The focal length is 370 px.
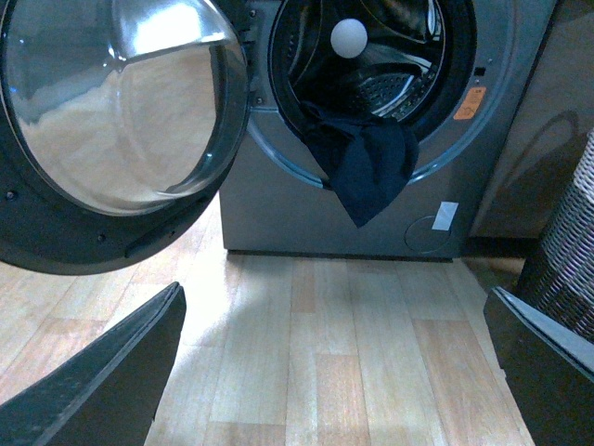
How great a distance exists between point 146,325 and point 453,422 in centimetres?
70.9

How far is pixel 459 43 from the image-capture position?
2.373ft

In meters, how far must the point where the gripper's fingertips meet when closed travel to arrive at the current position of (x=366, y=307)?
0.786

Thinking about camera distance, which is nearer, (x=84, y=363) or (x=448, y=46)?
(x=84, y=363)

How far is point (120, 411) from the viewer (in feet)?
0.237

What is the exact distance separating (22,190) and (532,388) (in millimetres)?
388

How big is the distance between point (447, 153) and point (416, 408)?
0.529m

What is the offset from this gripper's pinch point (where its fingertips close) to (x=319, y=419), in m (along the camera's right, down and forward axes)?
(0.029, 0.310, 0.532)

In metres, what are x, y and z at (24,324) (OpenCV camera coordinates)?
(-0.564, 0.199, 0.760)

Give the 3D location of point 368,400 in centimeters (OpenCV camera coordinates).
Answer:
(12.9, 31.0, 66.9)

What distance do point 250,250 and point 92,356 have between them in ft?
3.089

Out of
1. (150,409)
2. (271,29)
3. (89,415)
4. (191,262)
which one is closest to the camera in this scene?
(89,415)

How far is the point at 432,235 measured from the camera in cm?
97.9

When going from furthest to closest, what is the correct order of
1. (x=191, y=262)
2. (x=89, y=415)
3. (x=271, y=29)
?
(x=191, y=262), (x=271, y=29), (x=89, y=415)

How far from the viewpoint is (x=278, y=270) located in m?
0.937

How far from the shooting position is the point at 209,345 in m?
0.748

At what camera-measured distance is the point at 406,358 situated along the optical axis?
0.749 metres

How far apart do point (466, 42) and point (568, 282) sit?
0.523 metres

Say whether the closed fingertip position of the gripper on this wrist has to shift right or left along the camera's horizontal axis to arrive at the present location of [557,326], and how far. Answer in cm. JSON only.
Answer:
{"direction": "right", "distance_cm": 4.8}

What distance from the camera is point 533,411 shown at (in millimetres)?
83

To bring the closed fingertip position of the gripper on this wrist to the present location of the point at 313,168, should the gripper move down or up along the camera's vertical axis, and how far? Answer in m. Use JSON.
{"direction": "up", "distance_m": 0.160}

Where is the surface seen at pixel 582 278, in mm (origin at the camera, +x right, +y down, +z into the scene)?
(553, 96, 710)

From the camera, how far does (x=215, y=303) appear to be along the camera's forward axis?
837 mm

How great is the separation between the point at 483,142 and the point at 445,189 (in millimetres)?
132

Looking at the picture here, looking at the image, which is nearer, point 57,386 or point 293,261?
point 57,386

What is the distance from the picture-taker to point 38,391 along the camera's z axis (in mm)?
63

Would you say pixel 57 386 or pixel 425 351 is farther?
pixel 425 351
